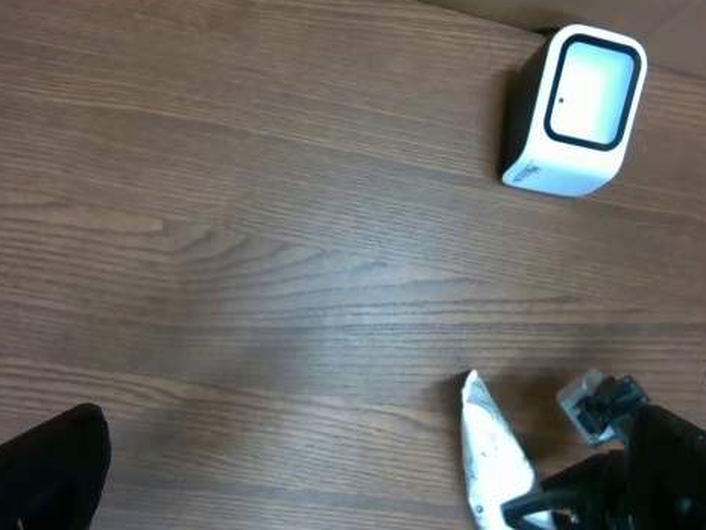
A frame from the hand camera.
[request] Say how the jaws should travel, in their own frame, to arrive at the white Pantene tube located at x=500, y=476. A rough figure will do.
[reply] That's 4 inches right, 10 inches down and 8 inches forward.
